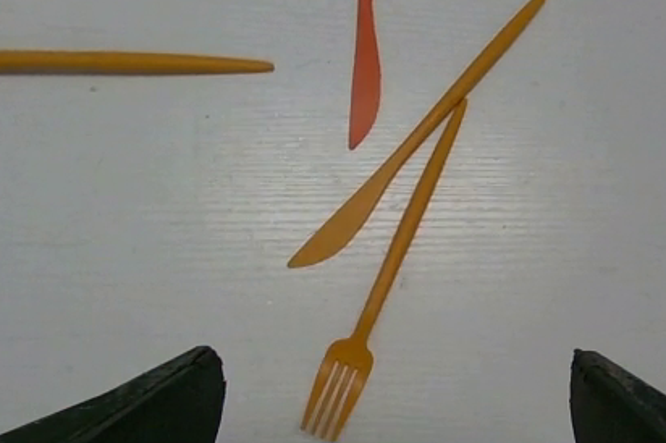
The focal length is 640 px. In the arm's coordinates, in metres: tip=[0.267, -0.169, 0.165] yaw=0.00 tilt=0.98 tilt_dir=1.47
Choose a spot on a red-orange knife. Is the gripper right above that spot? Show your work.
Red-orange knife: at (366, 96)
Where the gripper would land: (356, 354)
Error right in the image ~ 0.003 m
Error up in the image ~ 0.126 m
Image right, in the arm's axes = (cos(yaw), sin(yaw)) = (cos(0.00), sin(0.00)) = (1.000, 0.000)
Image up, in the arm's axes = (-sin(yaw), cos(yaw)) = (0.000, 1.000)
Move = error right * image right + error up * image up = 0.003 * (1.000, 0.000) + 0.126 * (0.000, 1.000) = (0.003, 0.126) m
New position = tip + move = (0.267, -0.169) + (0.003, 0.126) = (0.270, -0.043) m
Distance to move = sqrt(0.003**2 + 0.126**2) = 0.126 m
Lined up (within 0.02 m)? 0.126 >= 0.02, so no
